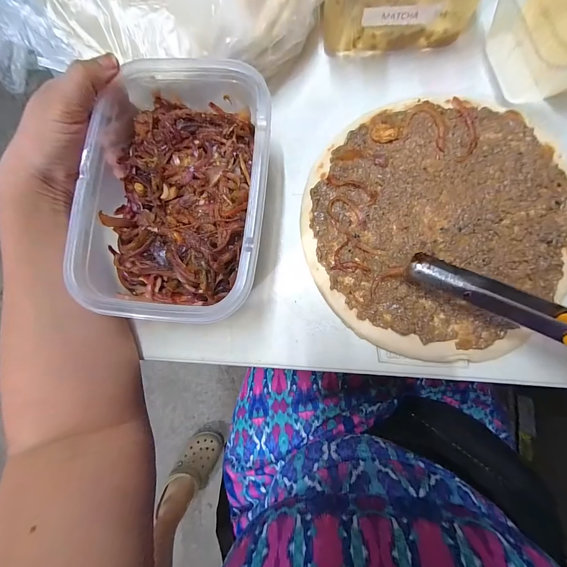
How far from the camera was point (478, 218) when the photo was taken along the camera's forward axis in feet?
0.795

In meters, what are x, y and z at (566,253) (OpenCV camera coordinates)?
(0.233, -0.025, 0.226)

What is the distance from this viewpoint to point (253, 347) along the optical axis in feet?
0.810

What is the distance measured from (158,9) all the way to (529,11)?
0.332 meters

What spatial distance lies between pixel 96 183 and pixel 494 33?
386 mm

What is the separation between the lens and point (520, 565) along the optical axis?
0.180m

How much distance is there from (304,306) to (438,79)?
26.1 cm

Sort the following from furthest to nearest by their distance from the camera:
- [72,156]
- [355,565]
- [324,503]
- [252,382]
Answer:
[252,382], [324,503], [72,156], [355,565]

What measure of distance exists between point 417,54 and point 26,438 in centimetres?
46.8

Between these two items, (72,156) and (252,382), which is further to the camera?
(252,382)

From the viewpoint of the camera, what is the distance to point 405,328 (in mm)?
232

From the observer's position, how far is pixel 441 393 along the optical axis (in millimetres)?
384

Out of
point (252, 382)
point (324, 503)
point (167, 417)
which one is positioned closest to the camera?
point (324, 503)

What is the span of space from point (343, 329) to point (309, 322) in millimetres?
31

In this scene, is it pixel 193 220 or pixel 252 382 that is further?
pixel 252 382

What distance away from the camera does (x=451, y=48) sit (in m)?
0.277

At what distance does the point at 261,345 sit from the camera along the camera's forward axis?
24.7cm

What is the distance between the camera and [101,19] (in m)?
0.224

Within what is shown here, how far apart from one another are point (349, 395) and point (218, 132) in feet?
1.161

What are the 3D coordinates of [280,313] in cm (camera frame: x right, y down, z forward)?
(-0.3, 2.8, 25.0)

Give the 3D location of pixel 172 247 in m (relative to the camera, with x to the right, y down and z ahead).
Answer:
(-0.087, -0.028, 0.216)

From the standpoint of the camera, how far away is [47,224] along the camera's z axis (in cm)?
22.0

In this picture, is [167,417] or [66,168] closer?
[66,168]
